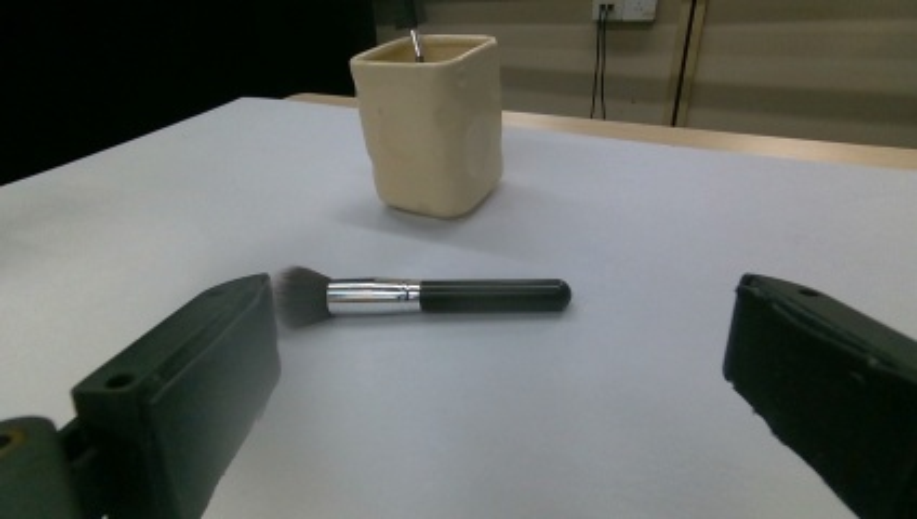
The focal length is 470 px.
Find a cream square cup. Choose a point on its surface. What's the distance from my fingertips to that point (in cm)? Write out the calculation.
Where the fingertips would meet: pixel (494, 285), depth ≈ 11.2 cm
Cream square cup: pixel (431, 109), depth ≈ 28.5 cm
Ahead = object depth - fingertip depth = 28.5 - 11.2 = 17.3 cm
Right of the fingertips ≈ -2.5 cm
Down from the fingertips ≈ -9.7 cm
Total distance = √(ahead² + right² + down²) = √(17.3² + (-2.5)² + (-9.7)²) = 20.0 cm
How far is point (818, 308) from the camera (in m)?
0.068
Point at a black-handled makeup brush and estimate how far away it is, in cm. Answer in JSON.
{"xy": [316, 297], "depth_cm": 25.1}
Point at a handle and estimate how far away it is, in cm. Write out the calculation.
Pixel: (485, 295)
Edge pixels: (420, 296), (569, 296)
Apparent span = 569 - 420 = 149 px
True span ≈ 7.7 cm
Depth = focal length × true span / apparent span = 470 × 7.7 / 149 = 24.3 cm
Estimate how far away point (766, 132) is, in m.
1.311
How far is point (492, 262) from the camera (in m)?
0.290
